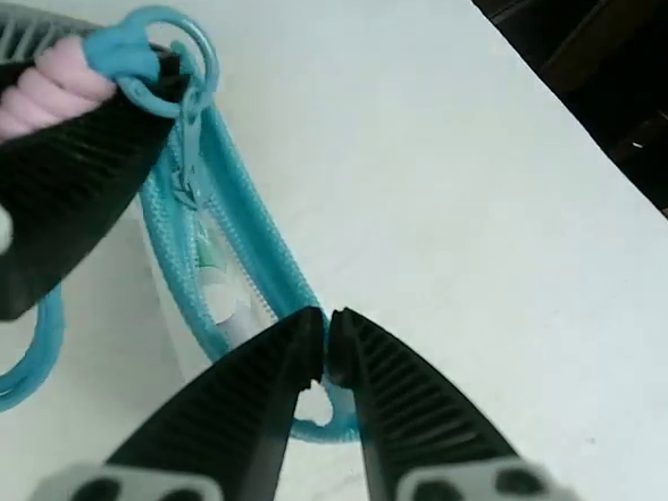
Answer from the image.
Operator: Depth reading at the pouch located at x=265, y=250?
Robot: Its depth is about 15.5 cm.
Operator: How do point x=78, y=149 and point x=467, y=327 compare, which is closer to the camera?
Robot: Point x=78, y=149 is nearer the lens.
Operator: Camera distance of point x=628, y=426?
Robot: It's roughly 34.3 cm from the lens.
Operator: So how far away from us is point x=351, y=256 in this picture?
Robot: Around 34.4 cm.
